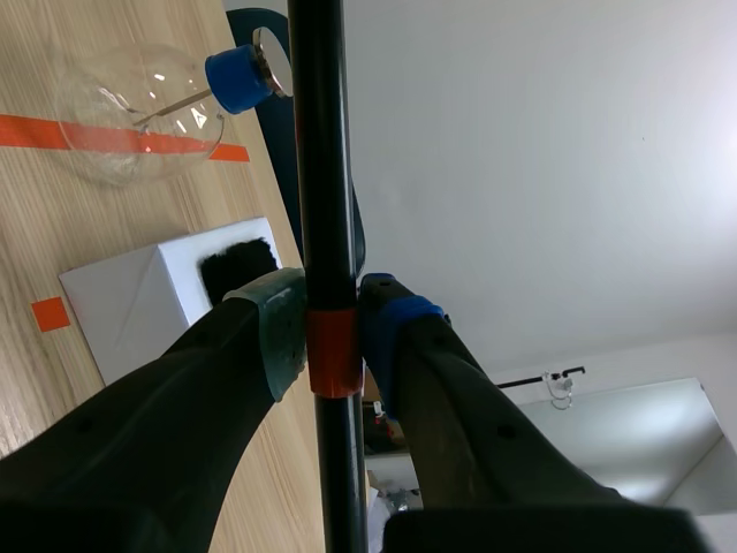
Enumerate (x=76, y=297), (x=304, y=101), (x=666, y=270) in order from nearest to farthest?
(x=304, y=101), (x=76, y=297), (x=666, y=270)

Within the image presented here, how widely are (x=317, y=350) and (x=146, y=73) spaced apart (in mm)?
268

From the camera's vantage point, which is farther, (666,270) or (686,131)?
(666,270)

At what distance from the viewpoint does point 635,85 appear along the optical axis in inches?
49.44

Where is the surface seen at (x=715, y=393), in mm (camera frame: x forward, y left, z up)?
(2144, -1640, -576)

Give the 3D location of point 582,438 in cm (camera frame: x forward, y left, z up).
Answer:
(230.0, -106.1, -84.5)

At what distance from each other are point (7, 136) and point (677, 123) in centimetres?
160.4

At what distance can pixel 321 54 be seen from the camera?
99 millimetres

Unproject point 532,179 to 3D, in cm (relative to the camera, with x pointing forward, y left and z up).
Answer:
(148.9, -51.9, 31.5)

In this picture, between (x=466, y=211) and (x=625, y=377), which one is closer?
(x=466, y=211)

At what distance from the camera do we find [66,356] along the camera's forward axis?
0.895 ft

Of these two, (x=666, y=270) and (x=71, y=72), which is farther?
(x=666, y=270)

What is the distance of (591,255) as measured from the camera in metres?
1.766

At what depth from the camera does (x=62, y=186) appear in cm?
29.7

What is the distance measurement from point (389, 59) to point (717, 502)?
240.5cm

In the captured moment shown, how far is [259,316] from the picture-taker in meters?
0.097

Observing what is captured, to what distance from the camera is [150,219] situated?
37.1 cm

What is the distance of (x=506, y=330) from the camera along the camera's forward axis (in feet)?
7.134

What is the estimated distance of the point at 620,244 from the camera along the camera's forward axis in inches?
68.03

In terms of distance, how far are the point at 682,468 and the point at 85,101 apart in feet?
9.082

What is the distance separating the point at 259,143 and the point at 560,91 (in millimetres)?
1013

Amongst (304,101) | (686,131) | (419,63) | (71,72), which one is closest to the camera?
(304,101)

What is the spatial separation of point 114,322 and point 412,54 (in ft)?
3.756
